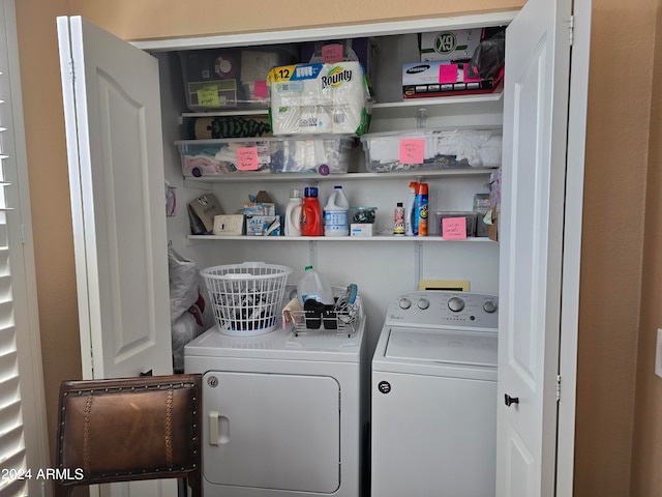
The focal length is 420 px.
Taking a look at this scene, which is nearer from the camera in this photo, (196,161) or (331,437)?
(331,437)

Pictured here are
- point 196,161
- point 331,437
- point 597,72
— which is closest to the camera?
point 597,72

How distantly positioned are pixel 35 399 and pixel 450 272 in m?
1.89

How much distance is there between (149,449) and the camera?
1211 millimetres

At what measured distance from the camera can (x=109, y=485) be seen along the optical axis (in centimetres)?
140

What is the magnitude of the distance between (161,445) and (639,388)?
1.42 metres

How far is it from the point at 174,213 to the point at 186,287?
39 cm

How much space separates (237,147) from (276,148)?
205mm

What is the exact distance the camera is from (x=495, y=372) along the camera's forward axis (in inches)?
63.2

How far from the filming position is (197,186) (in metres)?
2.36

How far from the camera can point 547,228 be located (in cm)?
97

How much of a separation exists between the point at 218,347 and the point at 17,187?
3.12ft

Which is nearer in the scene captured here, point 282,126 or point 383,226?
point 282,126

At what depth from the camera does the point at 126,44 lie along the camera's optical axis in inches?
57.2

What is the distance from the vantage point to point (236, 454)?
72.6 inches

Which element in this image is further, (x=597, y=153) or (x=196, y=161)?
(x=196, y=161)

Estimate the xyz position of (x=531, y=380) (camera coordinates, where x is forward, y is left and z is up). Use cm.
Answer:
(112, -53, -35)

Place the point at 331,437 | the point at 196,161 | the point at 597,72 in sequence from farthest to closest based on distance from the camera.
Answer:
the point at 196,161, the point at 331,437, the point at 597,72

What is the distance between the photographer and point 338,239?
2.20 metres

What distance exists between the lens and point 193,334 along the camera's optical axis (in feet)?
6.75

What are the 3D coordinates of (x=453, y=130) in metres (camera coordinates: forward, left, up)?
(1.91, -0.55, 0.53)

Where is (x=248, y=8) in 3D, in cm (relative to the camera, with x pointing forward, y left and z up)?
(154, 30, 87)

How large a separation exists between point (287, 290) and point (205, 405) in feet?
2.54
